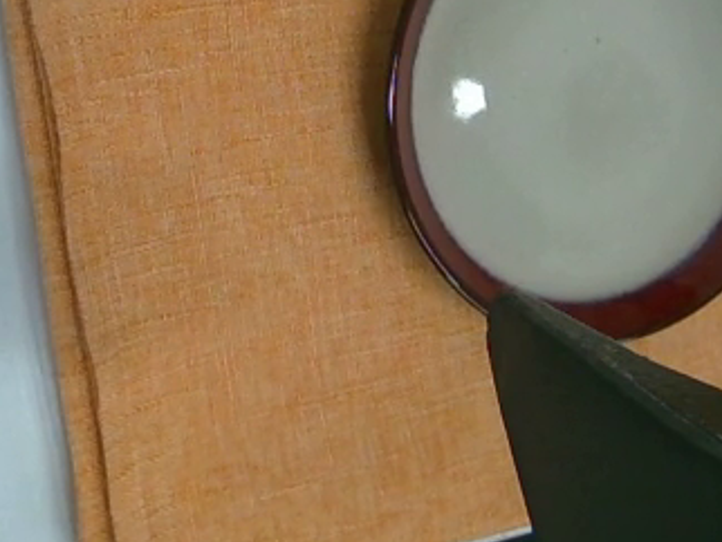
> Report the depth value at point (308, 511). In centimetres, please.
Looks like 35.5 centimetres.
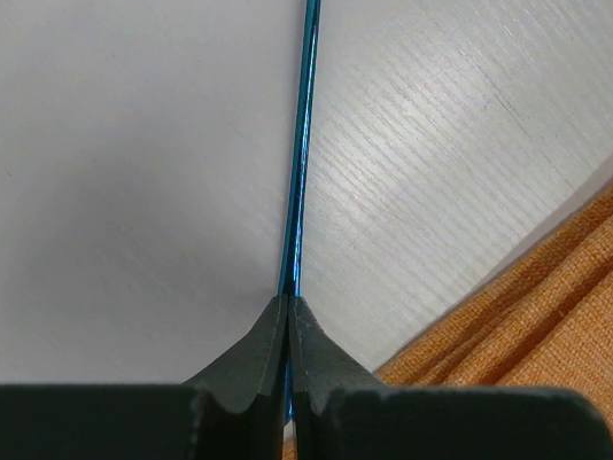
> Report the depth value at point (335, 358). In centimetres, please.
Looks like 9.0 centimetres.
